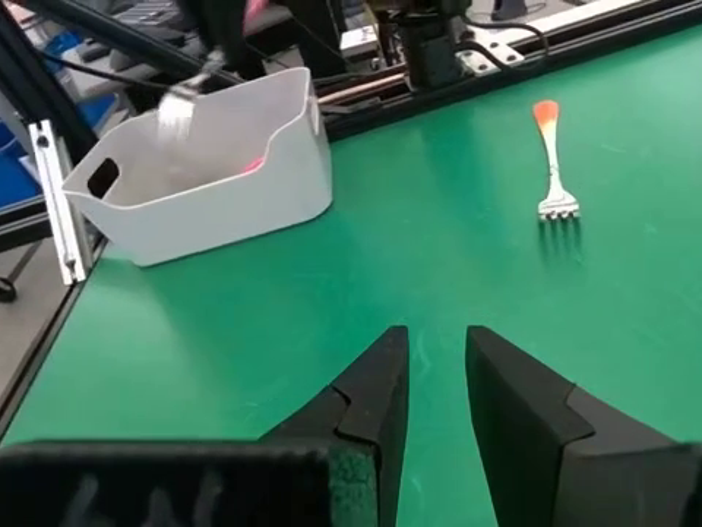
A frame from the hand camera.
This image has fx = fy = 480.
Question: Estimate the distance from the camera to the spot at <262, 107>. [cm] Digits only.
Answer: 46.3

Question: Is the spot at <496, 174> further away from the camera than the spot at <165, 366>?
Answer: Yes.

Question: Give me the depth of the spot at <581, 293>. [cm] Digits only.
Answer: 25.1

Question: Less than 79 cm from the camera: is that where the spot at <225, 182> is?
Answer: Yes.

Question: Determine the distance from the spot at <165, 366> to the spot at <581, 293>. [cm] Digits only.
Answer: 25.6

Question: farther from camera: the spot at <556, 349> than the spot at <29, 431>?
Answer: No.

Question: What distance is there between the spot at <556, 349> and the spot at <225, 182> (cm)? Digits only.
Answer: 25.3

